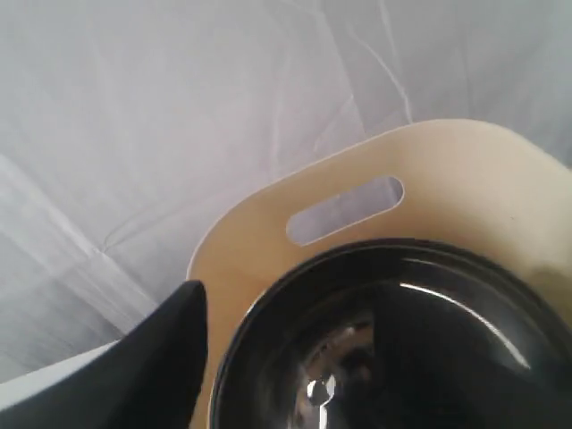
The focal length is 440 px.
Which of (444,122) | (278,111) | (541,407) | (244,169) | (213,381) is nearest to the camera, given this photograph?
(541,407)

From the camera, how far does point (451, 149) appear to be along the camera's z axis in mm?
238

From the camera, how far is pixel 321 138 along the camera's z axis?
37.7cm

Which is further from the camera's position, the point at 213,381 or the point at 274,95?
the point at 274,95

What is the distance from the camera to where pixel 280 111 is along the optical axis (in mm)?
356

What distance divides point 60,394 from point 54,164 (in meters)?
0.340

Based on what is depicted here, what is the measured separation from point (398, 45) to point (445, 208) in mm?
140

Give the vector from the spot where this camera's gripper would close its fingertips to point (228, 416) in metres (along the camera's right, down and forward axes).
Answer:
(-0.025, 0.061, 0.066)

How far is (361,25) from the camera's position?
320mm

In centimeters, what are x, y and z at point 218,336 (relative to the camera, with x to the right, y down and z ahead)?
(-3.3, 7.1, 22.1)

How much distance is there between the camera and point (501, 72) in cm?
35.8

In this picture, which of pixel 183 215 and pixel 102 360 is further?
pixel 183 215

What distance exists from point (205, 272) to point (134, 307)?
0.981 ft

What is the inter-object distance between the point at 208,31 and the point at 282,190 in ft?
0.453

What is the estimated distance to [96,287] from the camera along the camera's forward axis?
1.519ft

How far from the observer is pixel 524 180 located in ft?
0.684

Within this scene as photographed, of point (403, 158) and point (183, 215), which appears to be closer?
point (403, 158)

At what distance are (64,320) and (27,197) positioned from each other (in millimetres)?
174

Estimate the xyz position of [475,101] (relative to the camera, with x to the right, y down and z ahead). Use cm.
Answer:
(16.0, -7.8, 37.2)

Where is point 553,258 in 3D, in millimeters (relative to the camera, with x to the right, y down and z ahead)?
(126, 30, 207)

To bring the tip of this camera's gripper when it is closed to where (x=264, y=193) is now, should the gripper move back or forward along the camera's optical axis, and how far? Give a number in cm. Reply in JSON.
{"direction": "forward", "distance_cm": 13.0}

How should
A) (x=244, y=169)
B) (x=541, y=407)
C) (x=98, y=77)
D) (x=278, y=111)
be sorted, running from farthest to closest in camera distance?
(x=244, y=169) > (x=278, y=111) > (x=98, y=77) > (x=541, y=407)

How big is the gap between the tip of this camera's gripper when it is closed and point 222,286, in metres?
0.126

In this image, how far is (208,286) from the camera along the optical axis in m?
0.230

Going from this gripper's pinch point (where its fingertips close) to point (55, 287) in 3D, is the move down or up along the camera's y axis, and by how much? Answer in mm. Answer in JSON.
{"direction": "down", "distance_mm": 63}

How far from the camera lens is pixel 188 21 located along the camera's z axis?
0.305 metres

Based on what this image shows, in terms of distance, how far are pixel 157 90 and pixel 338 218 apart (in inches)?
7.80
